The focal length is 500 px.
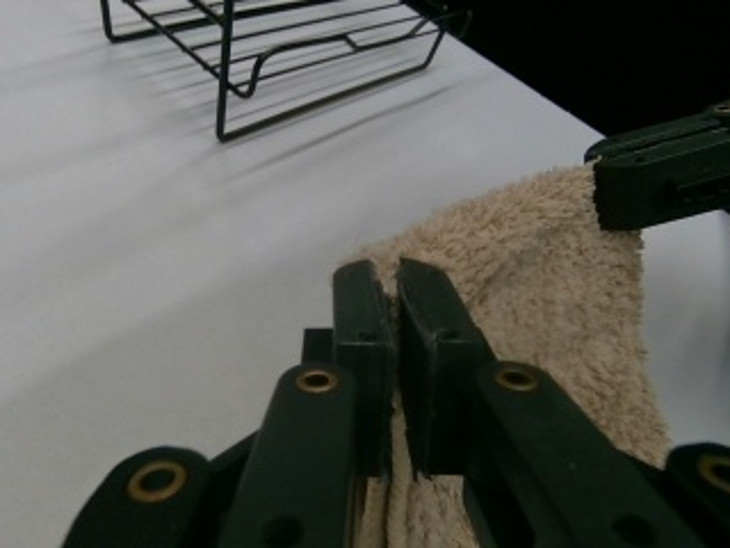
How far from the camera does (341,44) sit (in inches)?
14.48

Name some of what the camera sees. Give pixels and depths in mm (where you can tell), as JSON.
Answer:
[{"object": "rack", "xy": [284, 39]}, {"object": "towel", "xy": [546, 286], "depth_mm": 165}]

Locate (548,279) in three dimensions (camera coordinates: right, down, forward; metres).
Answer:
(0.059, 0.002, 0.165)

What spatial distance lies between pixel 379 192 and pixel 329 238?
5.0cm

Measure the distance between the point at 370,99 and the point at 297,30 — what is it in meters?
0.087

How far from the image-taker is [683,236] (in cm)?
33.5

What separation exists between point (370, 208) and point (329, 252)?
0.138 ft

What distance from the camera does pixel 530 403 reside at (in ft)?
0.216

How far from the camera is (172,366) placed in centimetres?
17.6

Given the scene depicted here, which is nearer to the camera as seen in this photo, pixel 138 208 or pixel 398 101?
pixel 138 208

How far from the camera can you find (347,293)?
0.095 meters

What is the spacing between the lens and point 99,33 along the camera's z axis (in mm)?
289

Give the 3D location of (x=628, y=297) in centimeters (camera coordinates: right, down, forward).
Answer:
(8.8, 0.8, 17.1)

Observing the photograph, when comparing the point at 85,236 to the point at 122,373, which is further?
the point at 85,236

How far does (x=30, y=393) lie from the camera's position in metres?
0.156

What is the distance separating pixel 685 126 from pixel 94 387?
21.4cm

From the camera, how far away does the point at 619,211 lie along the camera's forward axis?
0.161 meters

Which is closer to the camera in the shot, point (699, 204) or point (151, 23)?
point (699, 204)
